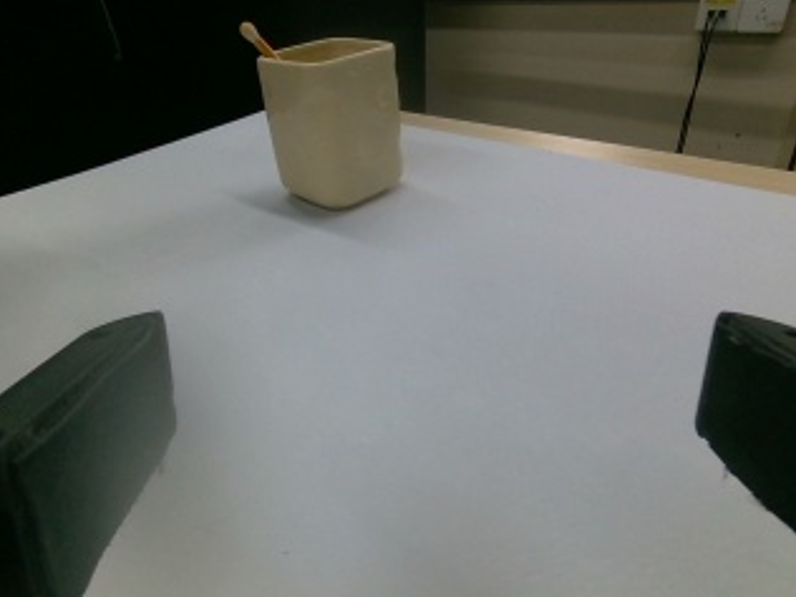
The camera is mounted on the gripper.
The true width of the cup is 4 inches.
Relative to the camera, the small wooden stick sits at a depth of 15 inches.
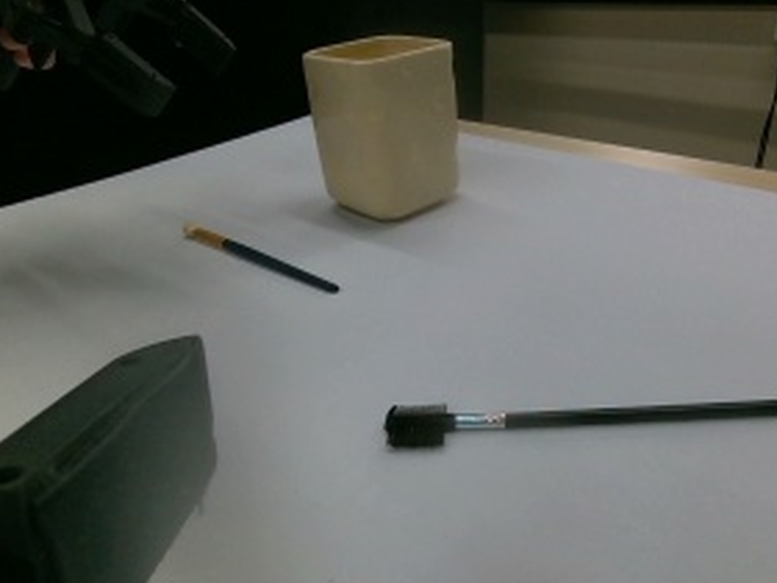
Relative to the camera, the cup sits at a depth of 15 inches.
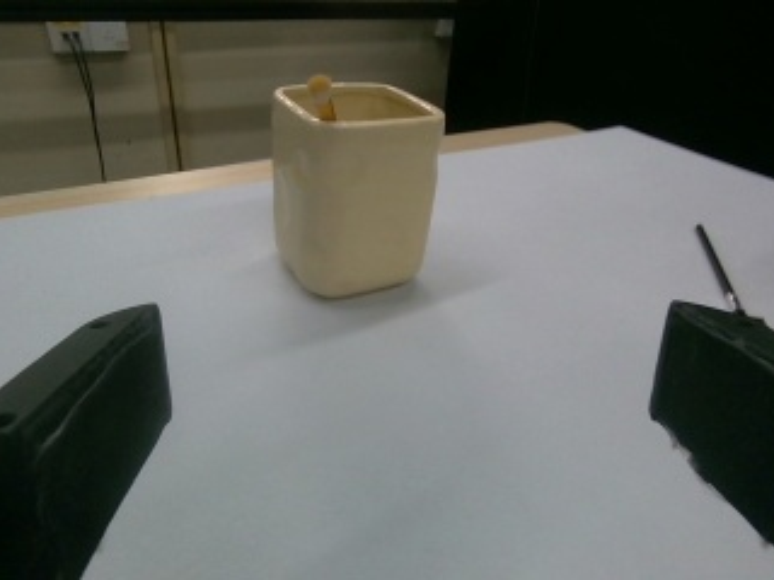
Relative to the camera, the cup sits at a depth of 11 inches.
